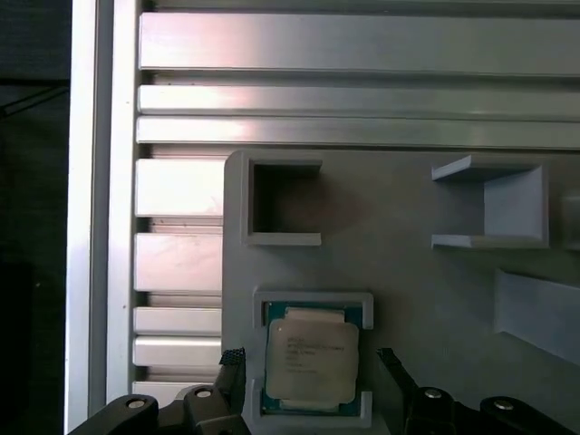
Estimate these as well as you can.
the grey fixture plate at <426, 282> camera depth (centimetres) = 18
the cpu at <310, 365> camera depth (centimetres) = 17
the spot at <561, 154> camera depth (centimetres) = 19
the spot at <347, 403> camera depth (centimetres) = 17
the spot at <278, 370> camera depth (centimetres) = 17
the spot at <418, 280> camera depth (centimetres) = 18
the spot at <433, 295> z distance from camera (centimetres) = 18
